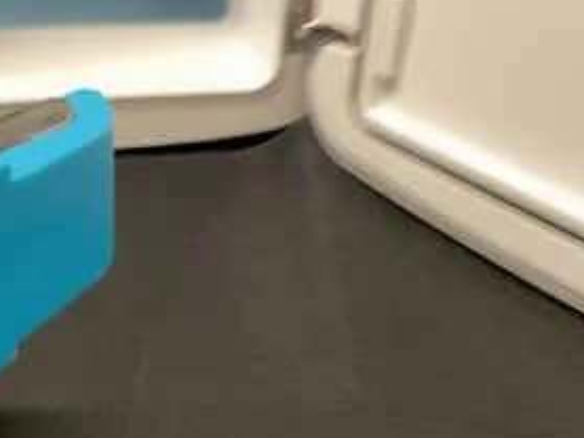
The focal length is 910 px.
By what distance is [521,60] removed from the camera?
0.333 metres

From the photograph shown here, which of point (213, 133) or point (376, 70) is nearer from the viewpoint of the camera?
point (376, 70)

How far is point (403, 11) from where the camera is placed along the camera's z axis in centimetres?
36.4

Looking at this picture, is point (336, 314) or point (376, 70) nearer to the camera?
point (336, 314)

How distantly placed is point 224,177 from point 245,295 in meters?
0.088

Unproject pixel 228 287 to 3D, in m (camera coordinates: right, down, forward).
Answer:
(-0.023, 0.025, 0.336)

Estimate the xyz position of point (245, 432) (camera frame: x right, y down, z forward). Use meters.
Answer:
(-0.014, 0.064, 0.274)

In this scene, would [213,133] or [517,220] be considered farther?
[213,133]

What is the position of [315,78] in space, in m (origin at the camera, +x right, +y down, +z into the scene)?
(0.010, -0.061, 0.409)

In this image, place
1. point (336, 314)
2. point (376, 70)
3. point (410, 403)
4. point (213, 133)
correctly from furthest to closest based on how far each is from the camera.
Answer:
point (213, 133)
point (376, 70)
point (336, 314)
point (410, 403)

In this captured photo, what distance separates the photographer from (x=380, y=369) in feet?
0.996

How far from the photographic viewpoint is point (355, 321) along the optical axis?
0.324 m

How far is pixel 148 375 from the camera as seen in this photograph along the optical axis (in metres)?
0.292

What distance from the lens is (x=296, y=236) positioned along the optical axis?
36.7cm

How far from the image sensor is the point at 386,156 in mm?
386

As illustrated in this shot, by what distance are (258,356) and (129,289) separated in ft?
0.189

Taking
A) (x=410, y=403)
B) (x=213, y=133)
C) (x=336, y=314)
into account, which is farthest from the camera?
(x=213, y=133)

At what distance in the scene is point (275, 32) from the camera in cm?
41.8

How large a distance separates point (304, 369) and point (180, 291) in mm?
58

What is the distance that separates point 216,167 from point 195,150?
19mm

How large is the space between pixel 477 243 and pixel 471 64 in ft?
0.218

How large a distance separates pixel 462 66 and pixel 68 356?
17.8 centimetres

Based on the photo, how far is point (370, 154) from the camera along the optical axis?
1.293ft
